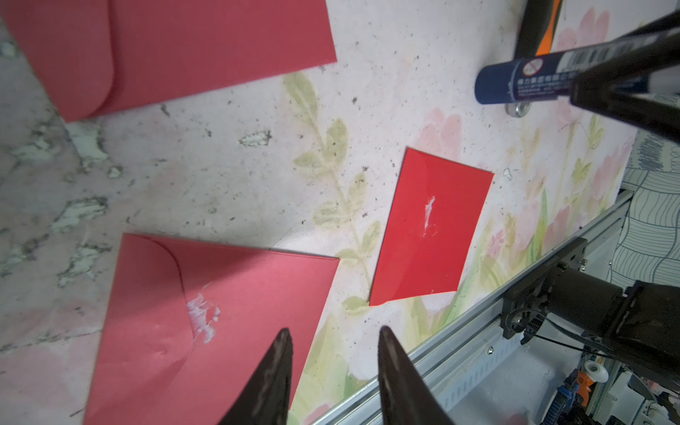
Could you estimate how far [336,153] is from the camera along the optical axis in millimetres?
135

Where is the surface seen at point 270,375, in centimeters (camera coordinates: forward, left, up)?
(7.1, 1.9, -4.7)

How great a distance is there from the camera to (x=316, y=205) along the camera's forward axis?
0.138m

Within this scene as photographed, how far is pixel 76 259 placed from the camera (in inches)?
3.68

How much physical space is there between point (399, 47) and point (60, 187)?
0.543ft

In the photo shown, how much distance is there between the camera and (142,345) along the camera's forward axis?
4.44 inches

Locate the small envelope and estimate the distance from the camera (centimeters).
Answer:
(430, 228), 19.1 centimeters

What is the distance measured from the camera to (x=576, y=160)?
0.293 metres

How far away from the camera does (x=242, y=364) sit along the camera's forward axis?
142 mm

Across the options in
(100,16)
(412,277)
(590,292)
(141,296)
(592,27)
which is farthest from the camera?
(590,292)

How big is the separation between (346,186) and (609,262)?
2.145 feet

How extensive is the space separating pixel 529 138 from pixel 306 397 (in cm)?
28.8

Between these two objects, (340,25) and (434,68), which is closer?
(340,25)

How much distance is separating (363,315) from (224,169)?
5.48 inches

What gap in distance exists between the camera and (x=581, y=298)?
11.36 inches

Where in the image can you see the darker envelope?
[206, 312]

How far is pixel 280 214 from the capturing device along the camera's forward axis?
5.06 inches

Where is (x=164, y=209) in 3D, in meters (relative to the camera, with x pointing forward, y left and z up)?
(0.103, 0.074, -0.001)

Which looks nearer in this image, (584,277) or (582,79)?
(582,79)
